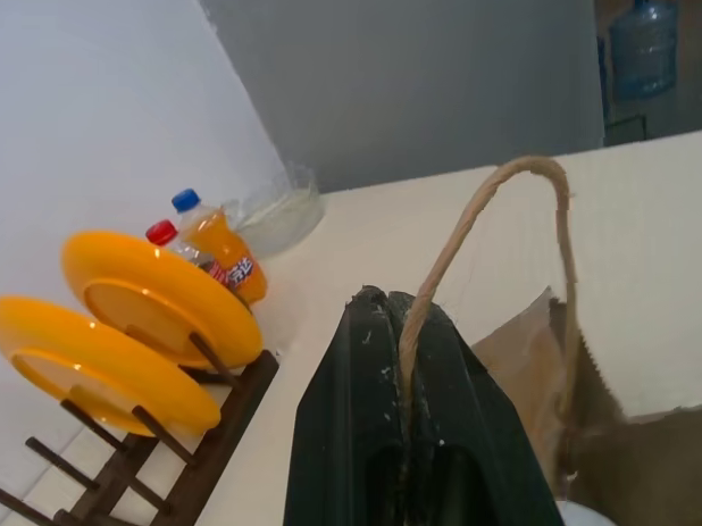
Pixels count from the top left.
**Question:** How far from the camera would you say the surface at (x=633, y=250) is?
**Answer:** approx. 37.1 cm

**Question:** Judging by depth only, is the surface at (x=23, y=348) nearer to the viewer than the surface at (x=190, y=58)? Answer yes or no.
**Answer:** yes

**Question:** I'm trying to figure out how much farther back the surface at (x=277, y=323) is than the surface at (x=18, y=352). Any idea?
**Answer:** approx. 20.5 cm

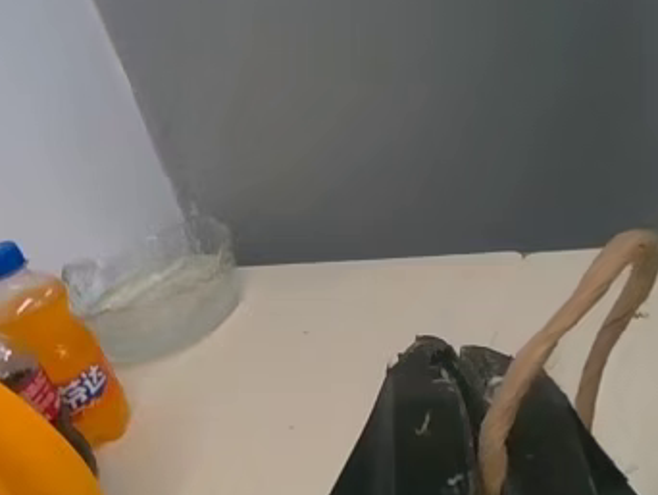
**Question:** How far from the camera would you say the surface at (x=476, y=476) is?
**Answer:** approx. 6.4 cm

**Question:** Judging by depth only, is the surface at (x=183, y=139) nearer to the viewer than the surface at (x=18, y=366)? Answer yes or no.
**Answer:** no

